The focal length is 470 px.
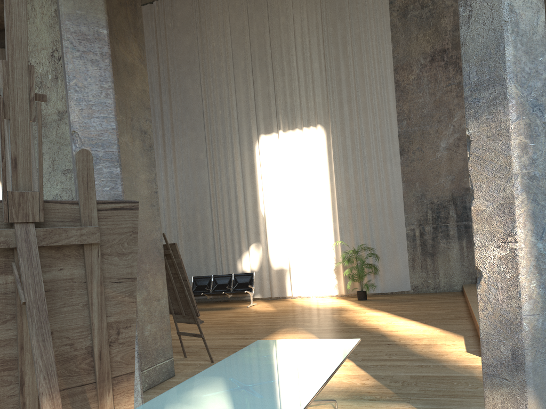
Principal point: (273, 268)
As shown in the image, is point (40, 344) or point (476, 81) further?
point (476, 81)

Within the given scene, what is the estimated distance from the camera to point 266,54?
1227 centimetres

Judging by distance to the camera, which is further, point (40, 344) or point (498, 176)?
point (498, 176)

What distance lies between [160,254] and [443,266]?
26.5ft

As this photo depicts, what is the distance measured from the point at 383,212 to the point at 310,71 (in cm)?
408

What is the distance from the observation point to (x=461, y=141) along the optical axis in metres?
11.0

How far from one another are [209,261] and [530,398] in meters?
11.2

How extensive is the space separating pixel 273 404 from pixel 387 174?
9.85 meters

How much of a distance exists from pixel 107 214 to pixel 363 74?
1140cm

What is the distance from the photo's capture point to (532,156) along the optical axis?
251 centimetres

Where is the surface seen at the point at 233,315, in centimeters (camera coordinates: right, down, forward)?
(-88, 104, 1036)

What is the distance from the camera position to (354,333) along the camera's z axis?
7.05m

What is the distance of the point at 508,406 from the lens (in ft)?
8.64

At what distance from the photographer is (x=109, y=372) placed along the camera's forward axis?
4.86 feet

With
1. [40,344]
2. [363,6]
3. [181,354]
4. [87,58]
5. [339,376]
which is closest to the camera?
[40,344]

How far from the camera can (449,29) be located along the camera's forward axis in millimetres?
10908

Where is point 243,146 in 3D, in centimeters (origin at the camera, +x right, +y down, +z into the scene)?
(-78, -327, 1264)

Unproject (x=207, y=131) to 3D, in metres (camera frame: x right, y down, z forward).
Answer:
(-1.82, -3.77, 12.97)

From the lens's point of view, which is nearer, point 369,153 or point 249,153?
point 369,153

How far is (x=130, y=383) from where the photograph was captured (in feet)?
5.09

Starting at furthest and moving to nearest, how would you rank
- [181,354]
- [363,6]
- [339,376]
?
[363,6]
[181,354]
[339,376]

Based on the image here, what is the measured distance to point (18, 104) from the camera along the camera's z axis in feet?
3.76

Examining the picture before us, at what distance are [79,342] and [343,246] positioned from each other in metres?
10.8
